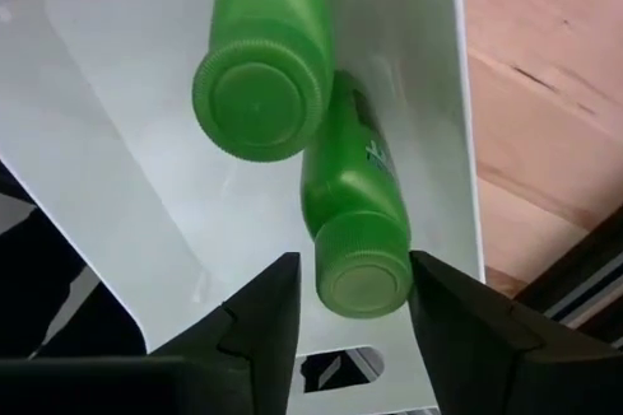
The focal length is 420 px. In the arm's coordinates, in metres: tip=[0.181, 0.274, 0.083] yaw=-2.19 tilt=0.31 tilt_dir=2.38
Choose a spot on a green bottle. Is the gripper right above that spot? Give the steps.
Green bottle: at (350, 206)
Going straight down, the gripper lands at: (362, 274)
Error right in the picture ≈ -0.003 m
Error up in the picture ≈ 0.022 m
Picture right, in the arm's axes = (cos(yaw), sin(yaw)) = (cos(-2.19), sin(-2.19)) = (-0.580, -0.814)
Picture up, in the arm's axes = (-sin(yaw), cos(yaw)) = (0.814, -0.580)
Move = error right × picture right + error up × picture up = -0.003 × (-0.580, -0.814) + 0.022 × (0.814, -0.580) = (0.020, -0.010) m
New position = tip + move = (0.181, 0.274) + (0.020, -0.010) = (0.201, 0.264) m
Distance to move = √(0.020² + (-0.010)²) = 0.022 m
Lined up (within 0.02 m)? 0.022 ≥ 0.02, so no
